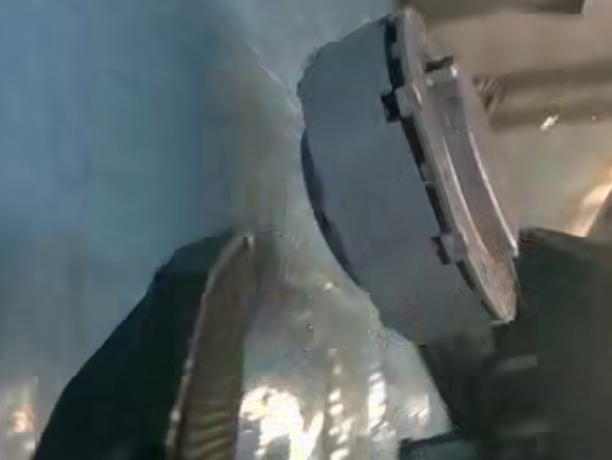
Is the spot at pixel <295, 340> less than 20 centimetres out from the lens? No.
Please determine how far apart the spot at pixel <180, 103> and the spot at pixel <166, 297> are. About 9.5 centimetres.
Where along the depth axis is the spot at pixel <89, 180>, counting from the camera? About 13.2 centimetres.
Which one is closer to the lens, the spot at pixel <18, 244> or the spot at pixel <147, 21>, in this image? The spot at pixel <18, 244>.
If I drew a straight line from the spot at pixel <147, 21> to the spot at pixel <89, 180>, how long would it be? About 5.1 centimetres.
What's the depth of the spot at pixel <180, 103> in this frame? About 17.2 centimetres.
